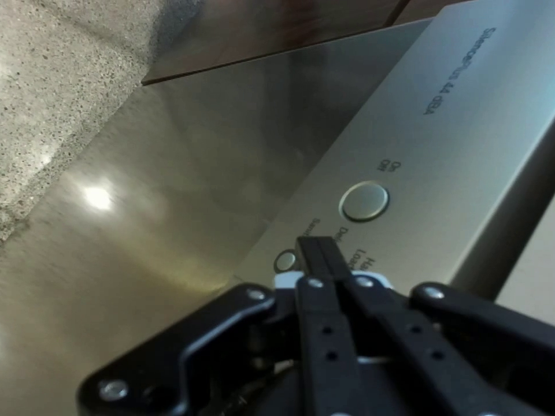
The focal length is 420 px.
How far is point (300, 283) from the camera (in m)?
0.13
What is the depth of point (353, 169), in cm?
20.9
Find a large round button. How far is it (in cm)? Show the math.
Pixel: (365, 200)
Edges: (340, 201), (388, 201)
Apparent size = 388 − 340 = 48 px
True size ≈ 2.2 cm
Distance = focal length × true size ÷ apparent size = 420 × 2.2 ÷ 48 = 19.3 cm
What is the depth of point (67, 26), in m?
0.79
